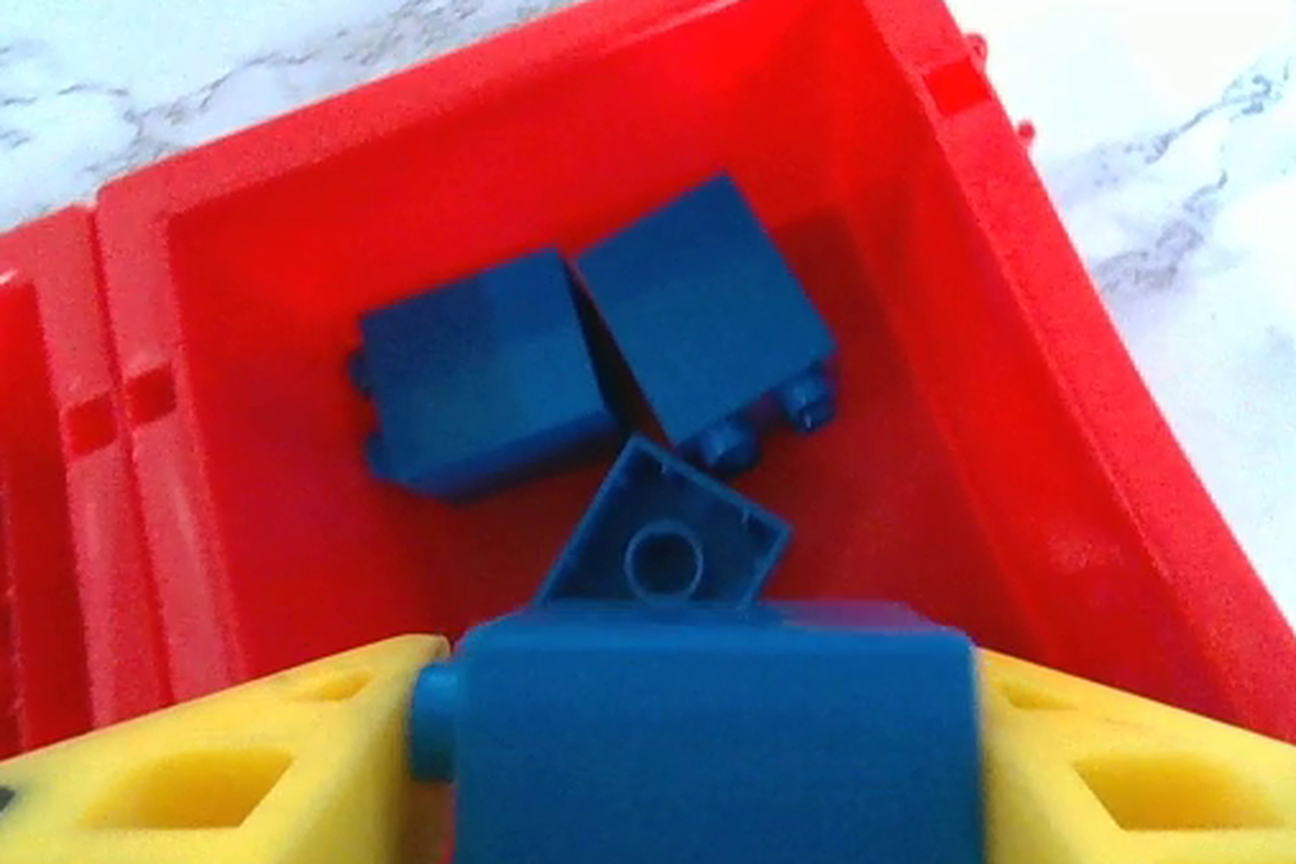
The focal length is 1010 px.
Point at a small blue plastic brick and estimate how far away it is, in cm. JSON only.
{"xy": [665, 535], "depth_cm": 16.5}
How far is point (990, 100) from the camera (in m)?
0.13
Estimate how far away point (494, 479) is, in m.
0.18
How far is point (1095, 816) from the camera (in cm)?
6.1
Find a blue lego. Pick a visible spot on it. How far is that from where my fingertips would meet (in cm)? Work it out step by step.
Where the fingertips would meet: pixel (685, 695), depth ≈ 9.3 cm
Blue lego: pixel (722, 338), depth ≈ 16.7 cm
Ahead = object depth - fingertip depth = 16.7 - 9.3 = 7.4 cm
Right of the fingertips ≈ 0.6 cm
Down from the fingertips ≈ -3.1 cm
Total distance = sqrt(ahead^2 + right^2 + down^2) = sqrt(7.4^2 + 0.6^2 + (-3.1)^2) = 8.0 cm
